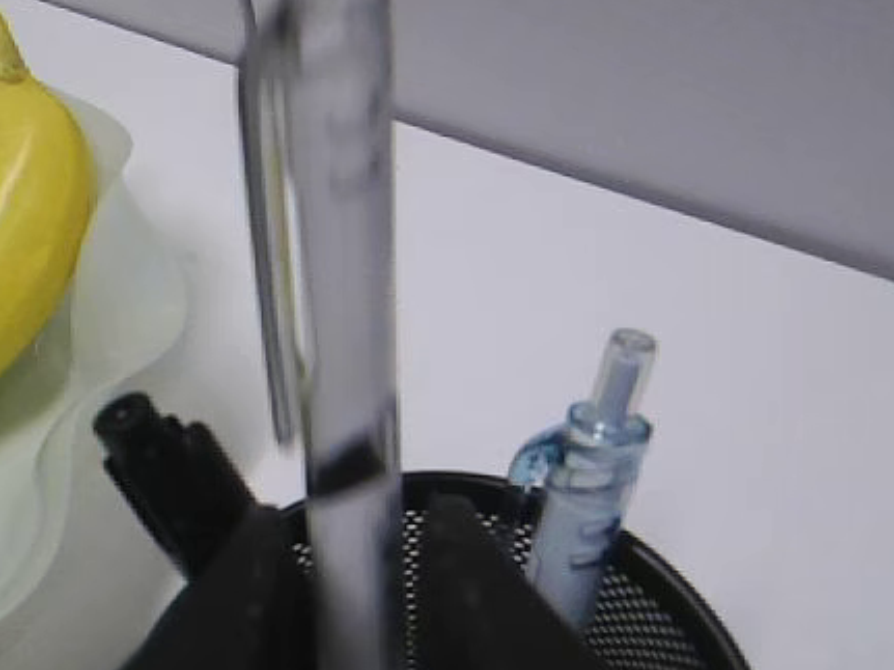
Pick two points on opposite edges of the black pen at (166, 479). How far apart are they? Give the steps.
Actual size ≈ 1.4 cm
Endpoints: (128, 506), (219, 444)
Apparent size = √((219 − 128)² + (506 − 444)²) = 110 px
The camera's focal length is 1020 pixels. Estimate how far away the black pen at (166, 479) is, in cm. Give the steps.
Depth = focal length × actual size / apparent size = 1020 × 1.4 / 110 = 13.0 cm
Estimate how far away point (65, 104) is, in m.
0.293
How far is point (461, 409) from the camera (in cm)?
27.8
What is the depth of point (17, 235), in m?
0.271
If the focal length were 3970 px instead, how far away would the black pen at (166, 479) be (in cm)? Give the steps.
Depth = focal length × actual size / apparent size = 3970 × 1.4 / 110 = 50.5 cm
